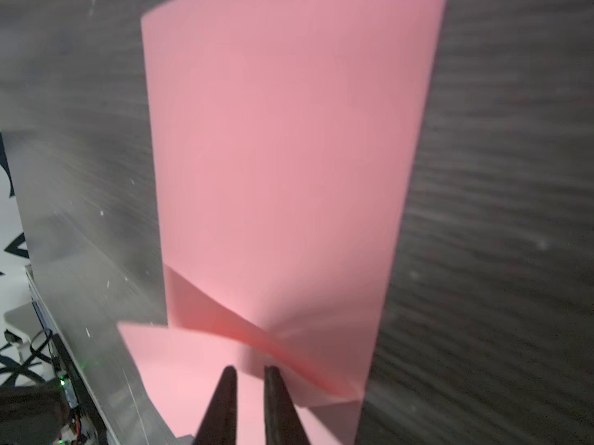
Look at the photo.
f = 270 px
range to the pink sheet @ column 280, row 146 = 75 mm
closer to camera (the spot at column 325, row 27 vs the spot at column 317, row 432) = The spot at column 325, row 27
sensor-to-spot at column 105, row 184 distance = 155 mm
farther target (the spot at column 404, row 411, the spot at column 210, row 218) = The spot at column 210, row 218
the spot at column 365, row 344 observed depth = 76 mm
the spot at column 279, row 47 distance from viewpoint = 69 mm
